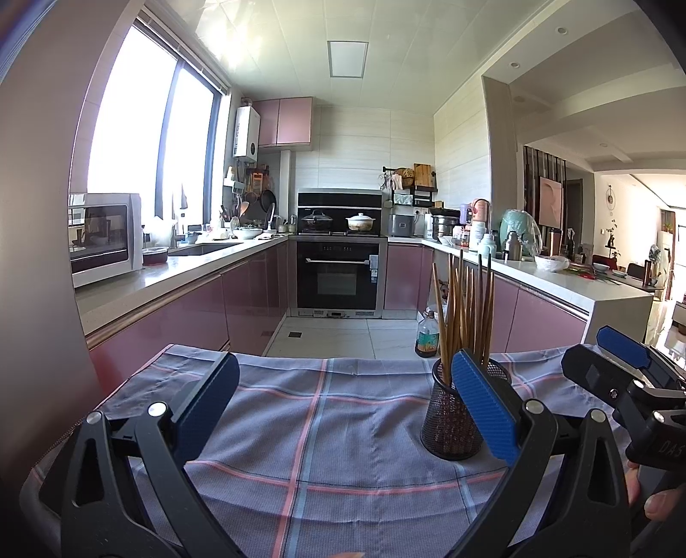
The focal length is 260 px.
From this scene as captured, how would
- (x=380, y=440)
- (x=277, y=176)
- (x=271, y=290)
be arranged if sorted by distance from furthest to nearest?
(x=277, y=176)
(x=271, y=290)
(x=380, y=440)

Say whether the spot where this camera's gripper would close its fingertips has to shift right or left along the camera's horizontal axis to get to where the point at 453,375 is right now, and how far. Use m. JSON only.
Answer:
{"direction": "right", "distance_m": 0.049}

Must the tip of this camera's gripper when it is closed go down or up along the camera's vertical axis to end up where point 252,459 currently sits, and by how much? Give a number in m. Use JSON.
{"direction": "down", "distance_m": 0.156}

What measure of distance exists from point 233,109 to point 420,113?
6.954ft

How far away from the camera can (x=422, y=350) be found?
1.832 meters

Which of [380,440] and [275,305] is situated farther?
[275,305]

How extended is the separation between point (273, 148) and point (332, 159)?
2.221 ft

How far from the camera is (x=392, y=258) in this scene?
2443 mm

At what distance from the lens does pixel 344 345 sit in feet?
6.722

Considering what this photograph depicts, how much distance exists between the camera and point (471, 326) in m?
0.276

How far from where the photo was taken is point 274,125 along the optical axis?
2.436 m

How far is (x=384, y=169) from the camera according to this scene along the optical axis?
110.40 inches

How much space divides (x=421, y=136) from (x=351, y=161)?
89.8 centimetres

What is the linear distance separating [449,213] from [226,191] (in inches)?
78.62

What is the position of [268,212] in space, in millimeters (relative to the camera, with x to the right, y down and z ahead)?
(-819, -690, 2685)

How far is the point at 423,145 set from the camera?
8.971ft

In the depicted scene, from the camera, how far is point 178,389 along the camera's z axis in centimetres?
29.6

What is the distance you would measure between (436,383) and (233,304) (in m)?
1.107

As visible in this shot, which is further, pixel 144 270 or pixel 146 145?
pixel 146 145

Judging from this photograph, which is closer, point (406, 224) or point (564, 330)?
point (564, 330)

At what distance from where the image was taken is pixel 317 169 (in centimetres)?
281.7

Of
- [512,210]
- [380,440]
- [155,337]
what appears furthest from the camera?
[512,210]

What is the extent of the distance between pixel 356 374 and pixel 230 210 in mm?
2253

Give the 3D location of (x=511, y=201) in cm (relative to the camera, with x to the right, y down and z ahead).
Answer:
(125.6, -56.7, 164.1)

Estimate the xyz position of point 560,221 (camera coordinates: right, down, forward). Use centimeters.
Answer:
(320.6, -83.3, 288.7)

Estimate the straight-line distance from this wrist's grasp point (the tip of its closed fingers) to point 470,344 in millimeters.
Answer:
205

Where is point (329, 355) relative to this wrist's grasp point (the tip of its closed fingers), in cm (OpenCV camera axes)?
(-11.8, 54.0, 174.4)
